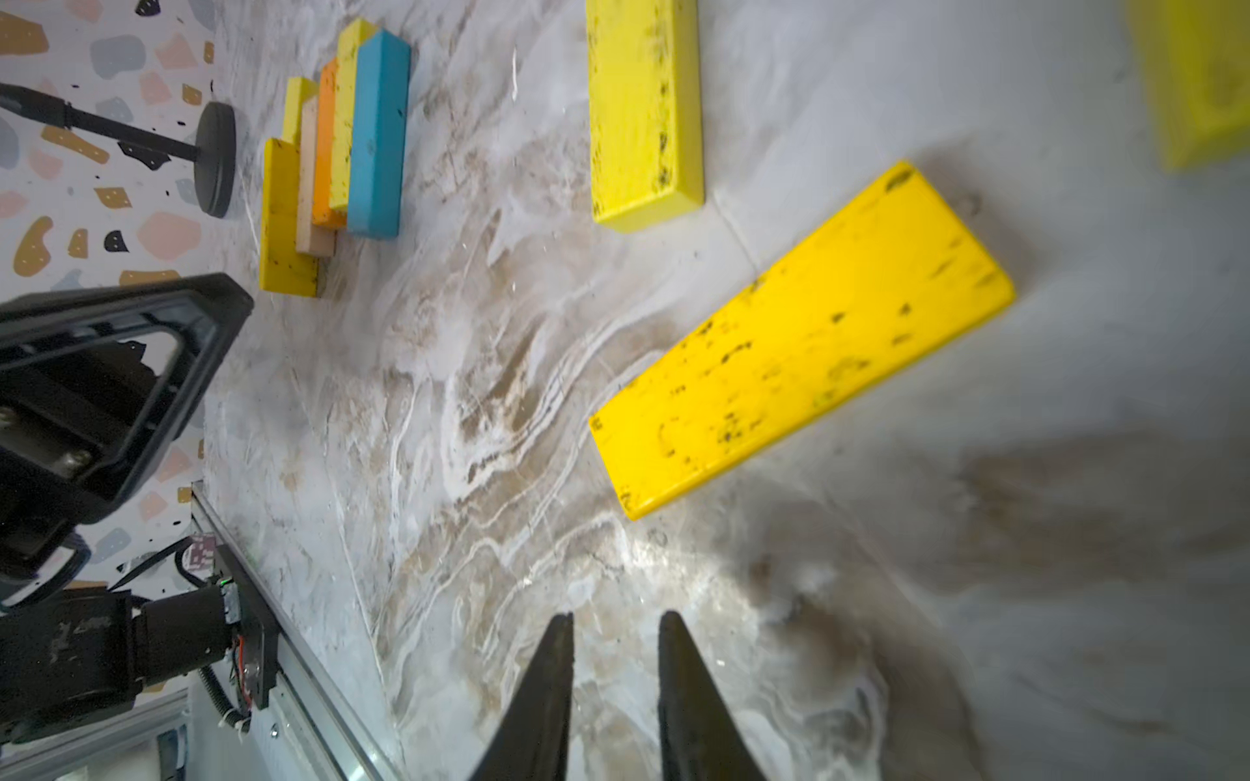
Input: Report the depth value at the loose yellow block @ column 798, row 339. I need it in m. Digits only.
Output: 0.089
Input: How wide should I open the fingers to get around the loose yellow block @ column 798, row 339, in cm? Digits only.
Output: 3.0
